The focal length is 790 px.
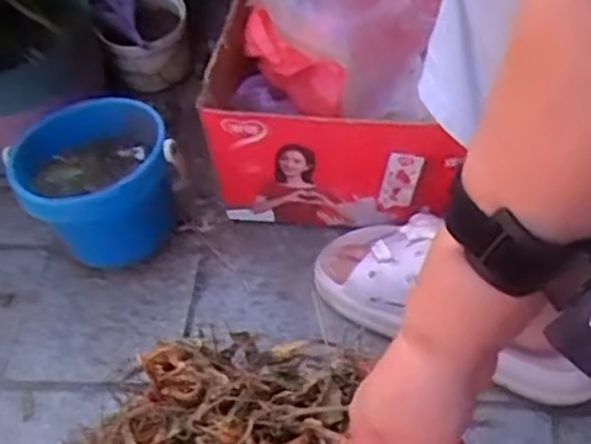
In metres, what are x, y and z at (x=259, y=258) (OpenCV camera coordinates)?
(-0.035, 0.035, 0.757)

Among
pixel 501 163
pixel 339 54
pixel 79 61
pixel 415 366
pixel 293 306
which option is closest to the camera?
pixel 501 163

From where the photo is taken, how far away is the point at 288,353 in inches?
23.17

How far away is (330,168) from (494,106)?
365 millimetres

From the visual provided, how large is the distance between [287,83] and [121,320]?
0.880 feet

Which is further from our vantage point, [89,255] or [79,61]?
[79,61]

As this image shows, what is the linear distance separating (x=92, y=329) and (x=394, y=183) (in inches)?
11.85

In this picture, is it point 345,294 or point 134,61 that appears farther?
point 134,61

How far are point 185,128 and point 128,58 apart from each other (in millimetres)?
103

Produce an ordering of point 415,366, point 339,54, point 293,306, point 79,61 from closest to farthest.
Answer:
point 415,366 < point 339,54 < point 293,306 < point 79,61

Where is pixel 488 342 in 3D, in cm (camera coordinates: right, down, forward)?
(9.3, 5.8, 38.3)

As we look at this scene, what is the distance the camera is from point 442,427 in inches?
15.82

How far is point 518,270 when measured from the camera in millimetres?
353

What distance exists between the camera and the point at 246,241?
0.771m

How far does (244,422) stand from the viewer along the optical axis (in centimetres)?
52.1

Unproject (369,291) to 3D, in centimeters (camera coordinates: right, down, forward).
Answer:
(6.2, 5.8, 66.1)

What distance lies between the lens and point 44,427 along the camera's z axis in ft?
2.100

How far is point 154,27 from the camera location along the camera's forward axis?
0.891 m

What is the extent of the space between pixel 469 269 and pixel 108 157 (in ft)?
1.584

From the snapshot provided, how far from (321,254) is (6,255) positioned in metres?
0.317

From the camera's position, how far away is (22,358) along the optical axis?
2.276 ft

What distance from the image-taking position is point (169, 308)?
2.371 ft

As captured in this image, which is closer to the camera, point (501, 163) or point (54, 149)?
point (501, 163)
